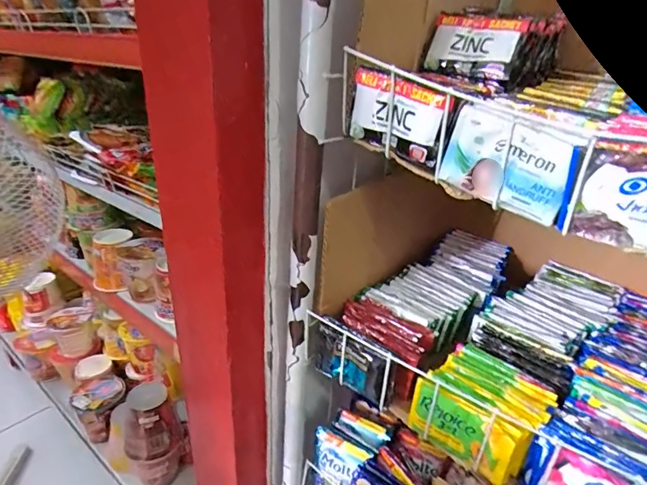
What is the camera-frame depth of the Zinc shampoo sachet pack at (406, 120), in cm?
34.7
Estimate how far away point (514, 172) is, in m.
0.296
